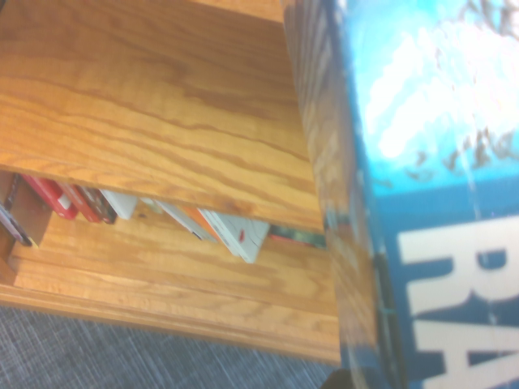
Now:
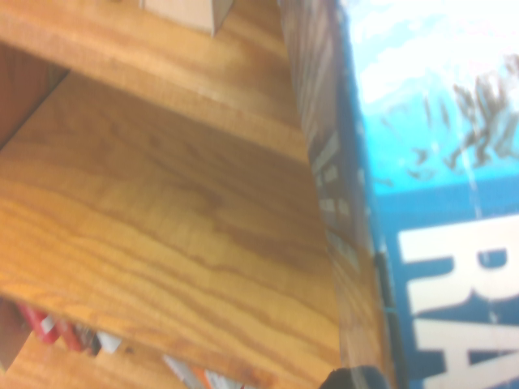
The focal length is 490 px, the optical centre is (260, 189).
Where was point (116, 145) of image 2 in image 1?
[81, 29]
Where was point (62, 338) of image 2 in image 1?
[81, 213]
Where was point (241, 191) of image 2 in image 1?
[204, 56]
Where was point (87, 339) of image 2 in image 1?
[102, 209]
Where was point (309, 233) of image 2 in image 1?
[271, 85]
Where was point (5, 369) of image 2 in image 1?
[37, 243]
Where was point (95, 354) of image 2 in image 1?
[112, 222]
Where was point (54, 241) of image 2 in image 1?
[47, 122]
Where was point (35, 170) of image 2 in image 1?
[14, 63]
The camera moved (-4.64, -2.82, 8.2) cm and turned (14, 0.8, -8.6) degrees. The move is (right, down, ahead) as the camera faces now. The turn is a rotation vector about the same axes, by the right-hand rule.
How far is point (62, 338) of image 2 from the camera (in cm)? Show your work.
Match in image 1: (81, 213)
Lens distortion: small
With the camera's turn undone = (81, 213) rotated by (-14, -0.8, 8.6) degrees = (56, 308)
Shift in y = 308 - 338 = -30 px
Pixels from centre = 308 - 189 = 119 px
Depth = (focal length × move down - pixels from centre × move ahead) / shift = (490 × (-2.82) - 119 × 8.2) / (-30) = (-1381.8 - 975.8) / (-30) = -2357.6 / (-30) = 78.6 cm
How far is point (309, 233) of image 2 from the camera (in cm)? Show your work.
Match in image 1: (271, 85)
Lens distortion: small
With the camera's turn undone = (271, 85) rotated by (-14, -0.8, 8.6) degrees = (270, 208)
Shift in x = 270 - 309 = -39 px
Pixels from centre = 270 - 260 = 10 px
Depth = (focal length × move right - pixels from centre × move ahead) / shift = (490 × (-4.64) - 10 × 8.2) / (-39) = (-2273.6 - 82) / (-39) = -2355.6 / (-39) = 60.4 cm
